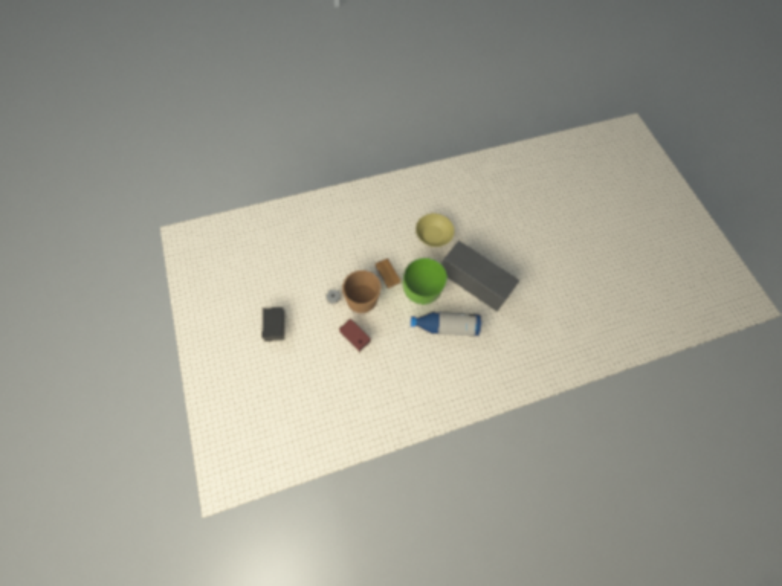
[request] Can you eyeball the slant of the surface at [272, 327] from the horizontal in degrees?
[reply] 0
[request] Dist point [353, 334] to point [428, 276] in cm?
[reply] 28
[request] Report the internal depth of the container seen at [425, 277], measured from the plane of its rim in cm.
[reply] 6
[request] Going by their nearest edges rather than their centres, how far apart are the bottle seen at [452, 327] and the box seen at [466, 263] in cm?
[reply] 5
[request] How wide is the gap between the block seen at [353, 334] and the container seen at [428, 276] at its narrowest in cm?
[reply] 16
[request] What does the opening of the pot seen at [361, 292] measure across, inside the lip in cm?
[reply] 9
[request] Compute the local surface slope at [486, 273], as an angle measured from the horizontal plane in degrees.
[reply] 0
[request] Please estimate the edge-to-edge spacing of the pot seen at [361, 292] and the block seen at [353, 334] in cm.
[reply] 3
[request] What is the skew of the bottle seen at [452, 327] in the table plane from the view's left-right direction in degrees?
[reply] 2
